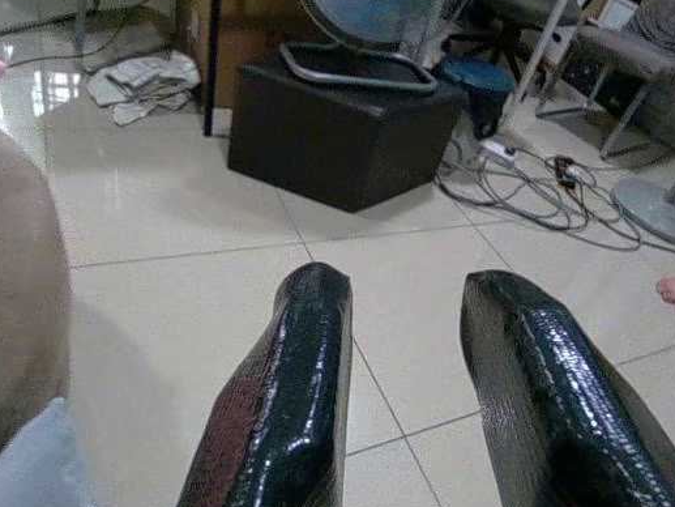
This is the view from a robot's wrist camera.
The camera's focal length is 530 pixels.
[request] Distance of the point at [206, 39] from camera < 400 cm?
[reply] Yep
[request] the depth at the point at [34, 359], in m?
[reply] 0.620 m
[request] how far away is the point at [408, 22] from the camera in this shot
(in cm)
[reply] 121.3 cm
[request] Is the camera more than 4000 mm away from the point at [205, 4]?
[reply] Nope
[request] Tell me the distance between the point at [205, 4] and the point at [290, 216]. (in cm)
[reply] 66.0 cm
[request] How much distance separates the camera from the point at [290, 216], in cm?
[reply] 131.3 cm
